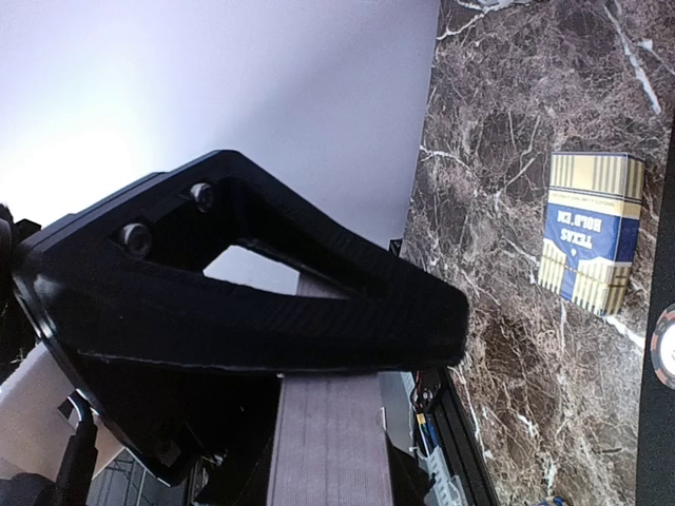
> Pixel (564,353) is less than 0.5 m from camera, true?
yes
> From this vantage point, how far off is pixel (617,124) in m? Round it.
0.16
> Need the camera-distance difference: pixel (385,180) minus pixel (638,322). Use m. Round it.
0.43
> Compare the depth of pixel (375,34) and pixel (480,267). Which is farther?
pixel (375,34)
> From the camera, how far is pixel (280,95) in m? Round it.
0.49
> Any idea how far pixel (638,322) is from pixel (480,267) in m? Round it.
0.19
